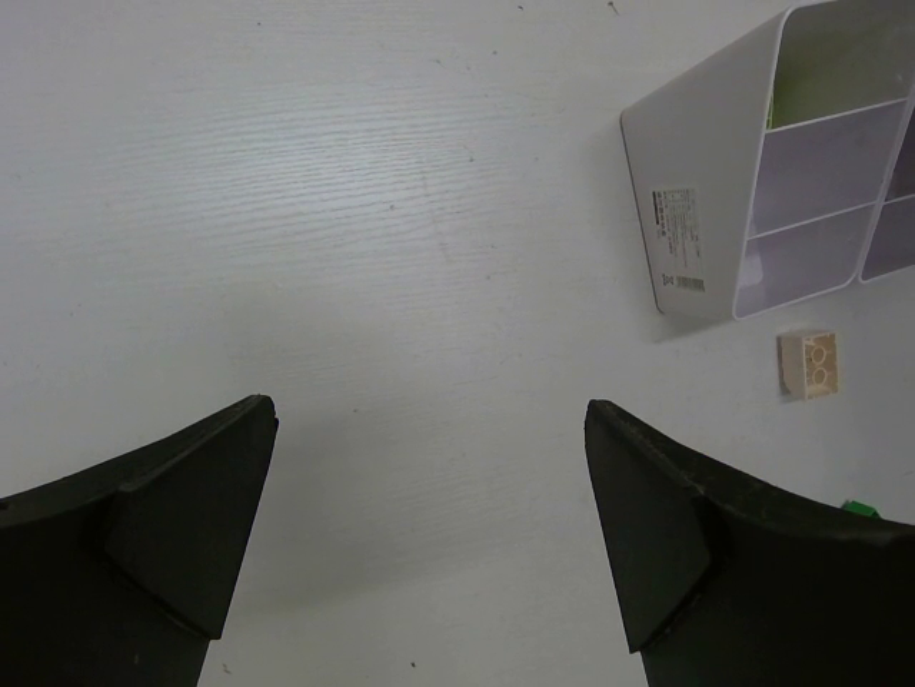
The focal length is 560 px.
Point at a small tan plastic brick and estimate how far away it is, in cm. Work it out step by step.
Position in the image: (808, 351)
Opposite edges: (807, 333), (811, 398)
Span in the image = sqrt((811 - 807)^2 + (398 - 333)^2) = 65 px
Real span: about 4.9 cm
Distance = focal length * real span / span in the image = 560 * 4.9 / 65 = 42.2 cm
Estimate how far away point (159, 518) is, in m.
0.09
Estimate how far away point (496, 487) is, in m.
0.37
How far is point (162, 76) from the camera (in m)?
0.30
